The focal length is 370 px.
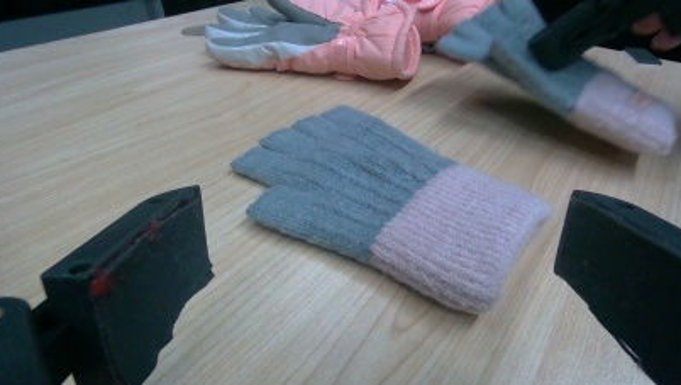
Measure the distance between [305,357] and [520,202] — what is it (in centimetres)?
11.3

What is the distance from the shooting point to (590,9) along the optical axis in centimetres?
21.4

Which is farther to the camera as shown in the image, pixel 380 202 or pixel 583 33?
pixel 583 33

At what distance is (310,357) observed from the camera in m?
0.131

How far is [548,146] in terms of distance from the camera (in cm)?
24.0

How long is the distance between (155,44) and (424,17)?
0.928 feet

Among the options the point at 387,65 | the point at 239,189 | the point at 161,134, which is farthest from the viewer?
the point at 387,65

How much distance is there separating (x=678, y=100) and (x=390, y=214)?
298 mm

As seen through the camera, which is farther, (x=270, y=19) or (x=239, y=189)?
(x=270, y=19)

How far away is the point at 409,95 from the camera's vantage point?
11.75 inches

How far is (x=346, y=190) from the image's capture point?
0.185 m

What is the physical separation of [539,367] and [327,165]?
13.3 cm

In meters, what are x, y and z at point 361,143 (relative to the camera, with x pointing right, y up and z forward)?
(0.013, 0.030, 0.221)

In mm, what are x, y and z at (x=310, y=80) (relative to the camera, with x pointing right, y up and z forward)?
(-26, 98, 321)

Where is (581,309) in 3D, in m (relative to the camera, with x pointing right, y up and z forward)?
(0.097, -0.047, 0.145)

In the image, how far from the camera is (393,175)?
0.193m

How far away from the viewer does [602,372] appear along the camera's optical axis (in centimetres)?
12.6

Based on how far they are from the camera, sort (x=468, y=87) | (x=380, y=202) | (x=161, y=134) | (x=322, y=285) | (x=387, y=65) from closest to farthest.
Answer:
(x=322, y=285) → (x=380, y=202) → (x=161, y=134) → (x=387, y=65) → (x=468, y=87)

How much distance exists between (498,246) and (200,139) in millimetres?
193

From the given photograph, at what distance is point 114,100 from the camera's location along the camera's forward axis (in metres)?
0.289

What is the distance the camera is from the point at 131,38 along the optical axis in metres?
0.412

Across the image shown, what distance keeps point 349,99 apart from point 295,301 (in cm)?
18.7

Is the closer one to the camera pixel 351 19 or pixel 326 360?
pixel 326 360
